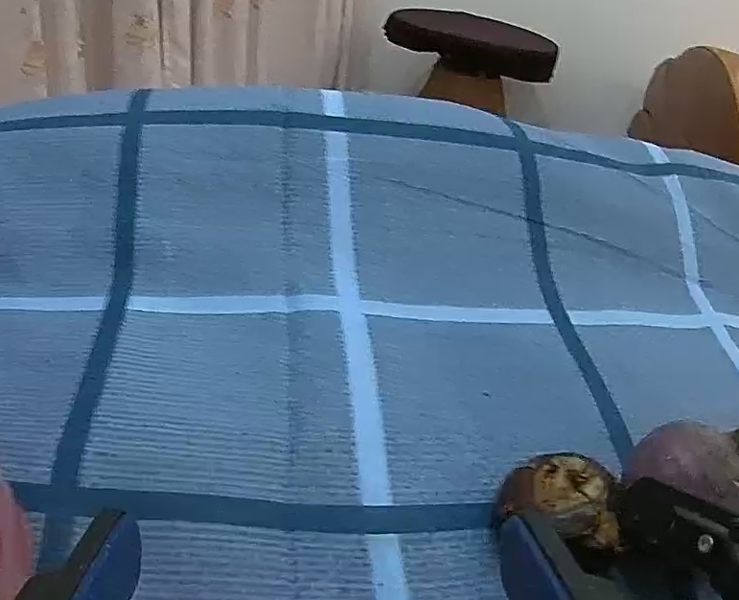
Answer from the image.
Of the surface at (144,597) and the surface at (157,459), the lower depth value goes to the surface at (144,597).
Looking through the camera, the surface at (233,242) is about 272 millimetres away.
Between the surface at (502,11) and the surface at (33,223), the greater distance from the camera belongs to the surface at (502,11).
Ranking the surface at (213,403) and the surface at (282,266) by depth, the farther comes out as the surface at (282,266).
A string stretched from the surface at (213,403) to the surface at (144,597) would measure 79 millimetres.
From the surface at (33,223) to the surface at (233,242) it is 103 millimetres.
